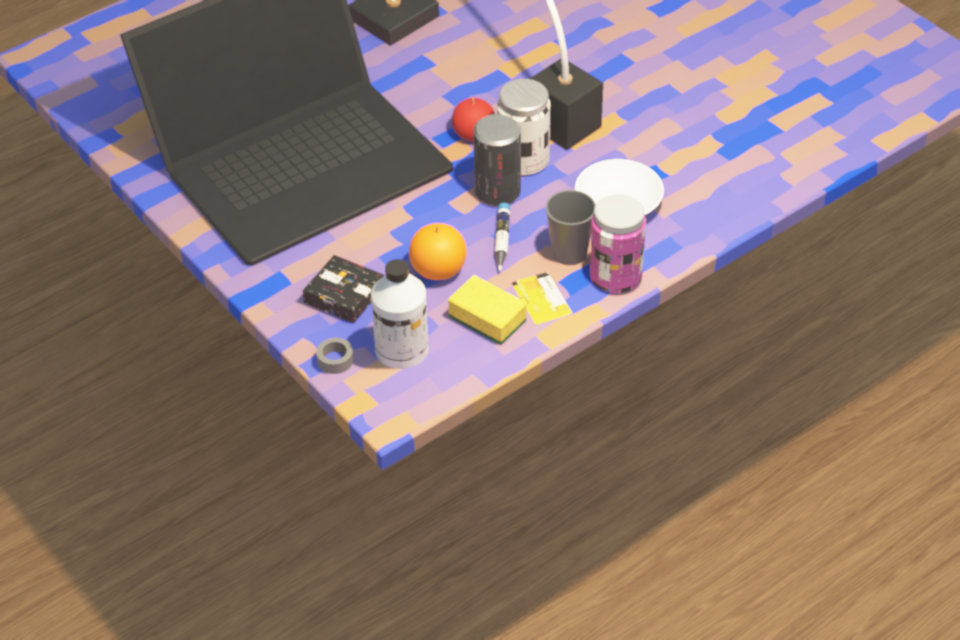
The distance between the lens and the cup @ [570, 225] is 8.5 feet.
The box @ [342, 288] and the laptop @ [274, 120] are 1.2 feet apart.
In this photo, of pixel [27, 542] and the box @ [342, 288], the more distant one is pixel [27, 542].
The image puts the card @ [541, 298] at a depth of 8.6 feet.
